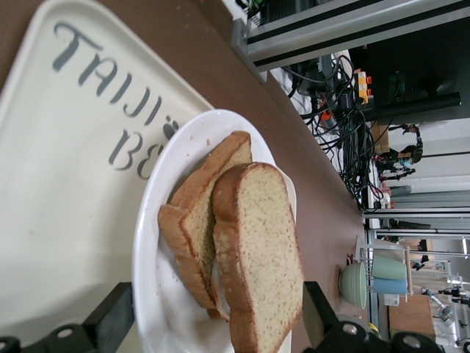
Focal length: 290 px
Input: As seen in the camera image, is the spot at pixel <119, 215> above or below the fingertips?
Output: above
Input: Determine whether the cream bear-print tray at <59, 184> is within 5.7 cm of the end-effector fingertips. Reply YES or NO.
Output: NO
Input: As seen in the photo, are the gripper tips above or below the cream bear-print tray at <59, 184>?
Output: below
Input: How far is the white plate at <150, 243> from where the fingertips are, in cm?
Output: 4.7 cm
